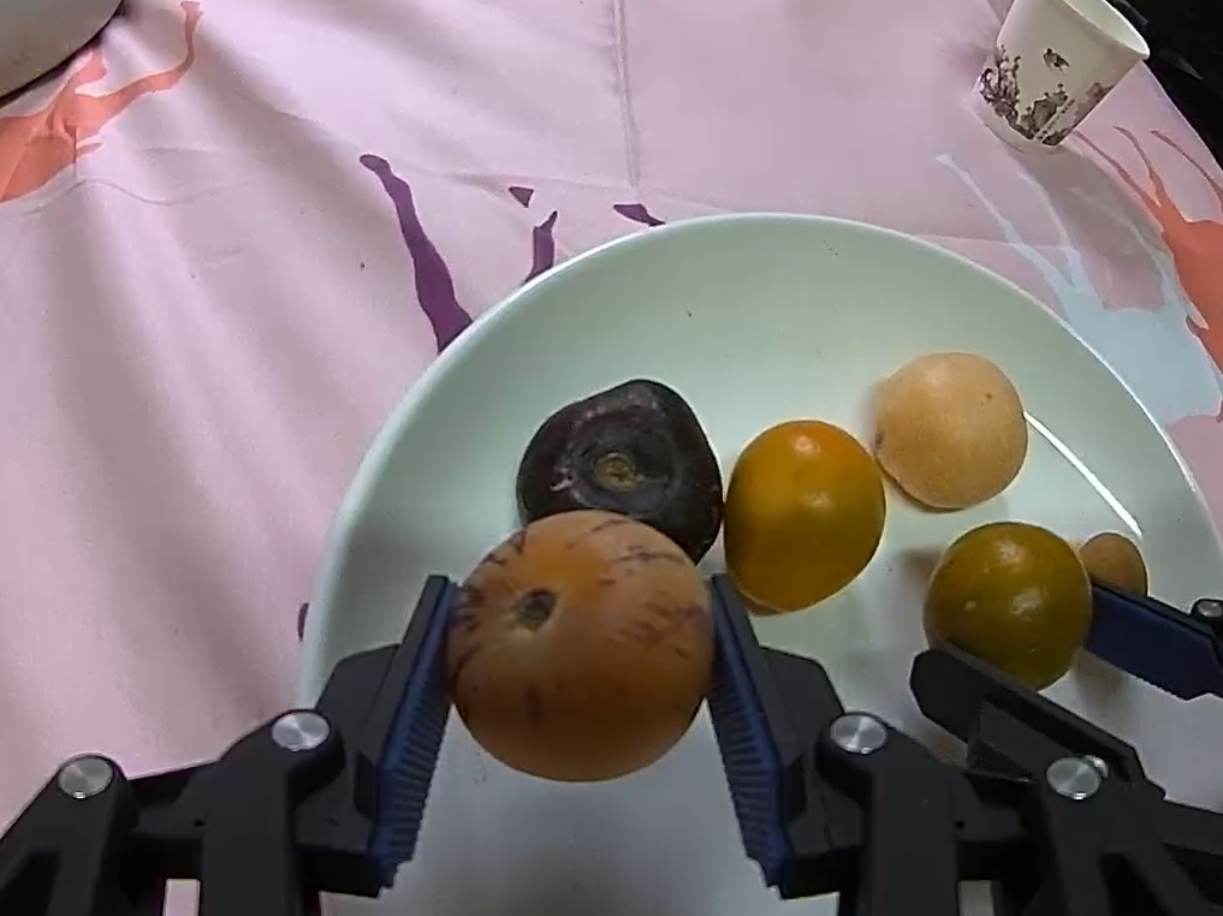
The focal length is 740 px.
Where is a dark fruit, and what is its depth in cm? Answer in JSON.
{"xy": [633, 452], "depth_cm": 15.8}
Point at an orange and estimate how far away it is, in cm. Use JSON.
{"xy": [806, 491], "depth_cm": 15.0}
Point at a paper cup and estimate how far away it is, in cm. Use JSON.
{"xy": [1067, 46], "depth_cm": 24.8}
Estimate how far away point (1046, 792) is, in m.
0.061
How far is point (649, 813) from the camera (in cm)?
14.2
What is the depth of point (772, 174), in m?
0.261
